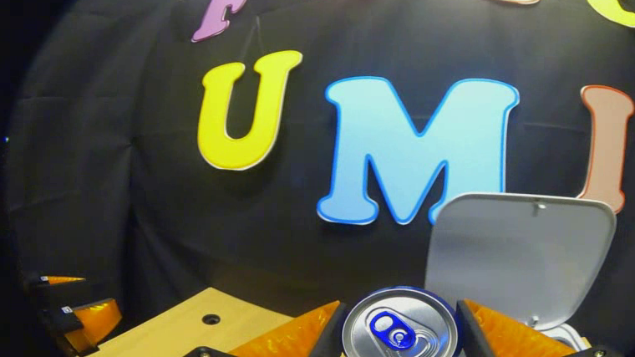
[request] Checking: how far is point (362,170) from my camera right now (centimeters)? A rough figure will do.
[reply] 47 cm
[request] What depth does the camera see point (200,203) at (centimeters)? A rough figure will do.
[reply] 68 cm
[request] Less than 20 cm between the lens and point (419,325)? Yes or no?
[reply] yes
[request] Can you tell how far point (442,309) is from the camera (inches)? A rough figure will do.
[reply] 4 in
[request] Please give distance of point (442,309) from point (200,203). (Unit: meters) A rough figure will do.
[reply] 0.69 m
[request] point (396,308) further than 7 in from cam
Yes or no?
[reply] no
